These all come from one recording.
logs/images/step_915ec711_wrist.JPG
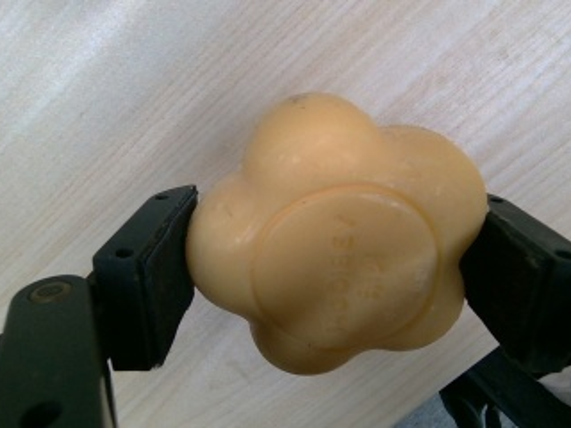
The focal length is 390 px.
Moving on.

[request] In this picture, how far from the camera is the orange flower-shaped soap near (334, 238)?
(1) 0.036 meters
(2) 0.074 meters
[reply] 2
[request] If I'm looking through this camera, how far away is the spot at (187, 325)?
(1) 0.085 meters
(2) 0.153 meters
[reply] 2
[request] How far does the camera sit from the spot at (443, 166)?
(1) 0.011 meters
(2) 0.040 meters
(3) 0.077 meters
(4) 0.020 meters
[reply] 3
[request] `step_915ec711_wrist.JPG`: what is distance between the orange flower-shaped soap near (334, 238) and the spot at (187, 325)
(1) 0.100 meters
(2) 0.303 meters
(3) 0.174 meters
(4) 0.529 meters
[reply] 1
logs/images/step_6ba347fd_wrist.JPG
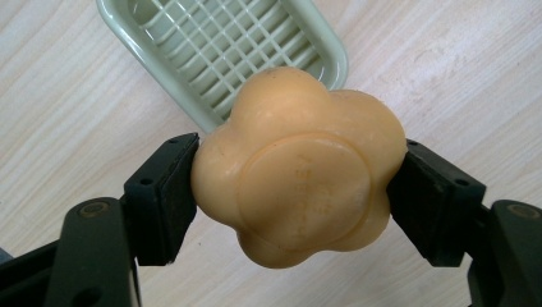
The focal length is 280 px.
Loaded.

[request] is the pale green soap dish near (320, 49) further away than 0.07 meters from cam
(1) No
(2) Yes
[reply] 2
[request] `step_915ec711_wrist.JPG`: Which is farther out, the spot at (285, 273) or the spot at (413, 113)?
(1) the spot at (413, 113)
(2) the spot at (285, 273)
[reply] 1
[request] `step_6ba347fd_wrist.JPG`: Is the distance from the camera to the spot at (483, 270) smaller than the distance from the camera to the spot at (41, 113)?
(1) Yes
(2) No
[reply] 1
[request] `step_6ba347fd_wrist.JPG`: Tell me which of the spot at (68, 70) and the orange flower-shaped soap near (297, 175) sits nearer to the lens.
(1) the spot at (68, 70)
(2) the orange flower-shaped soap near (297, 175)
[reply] 2
